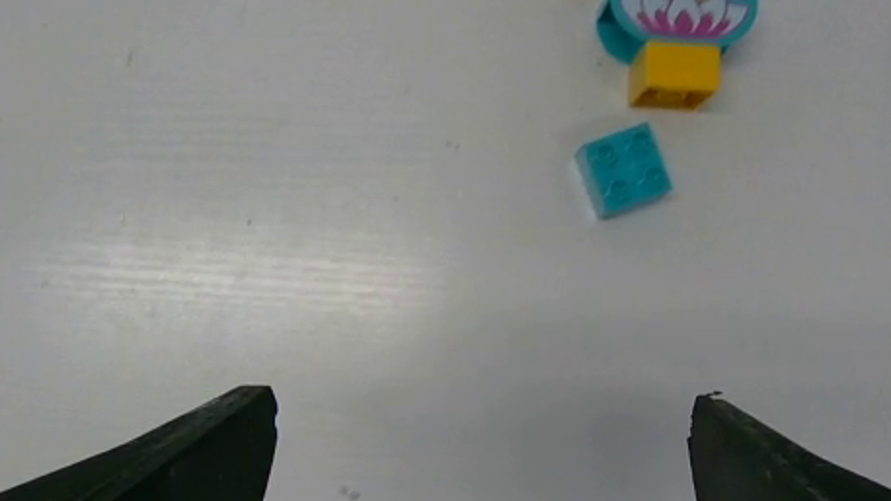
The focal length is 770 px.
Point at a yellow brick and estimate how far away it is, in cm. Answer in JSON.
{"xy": [671, 75], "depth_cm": 31.8}
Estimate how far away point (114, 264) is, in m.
0.329
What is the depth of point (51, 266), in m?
0.327
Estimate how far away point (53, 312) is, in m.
0.327
